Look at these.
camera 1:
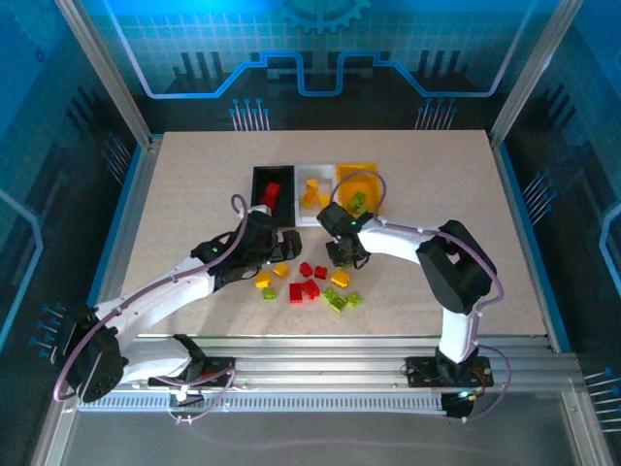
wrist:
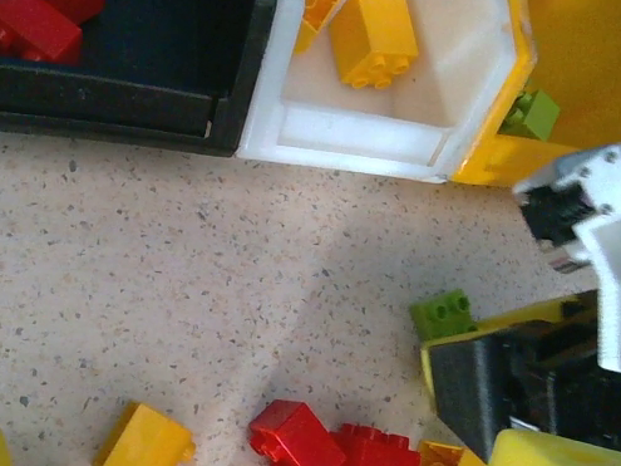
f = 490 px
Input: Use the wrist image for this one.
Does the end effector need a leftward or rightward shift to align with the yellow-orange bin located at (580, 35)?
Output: right
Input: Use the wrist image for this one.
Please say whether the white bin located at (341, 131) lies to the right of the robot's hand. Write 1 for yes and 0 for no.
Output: 1
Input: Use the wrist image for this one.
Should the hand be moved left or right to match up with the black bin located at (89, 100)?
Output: left
